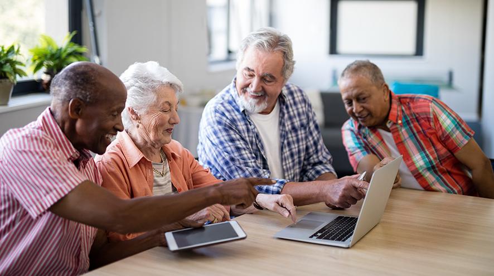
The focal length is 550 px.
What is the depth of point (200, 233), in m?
1.59
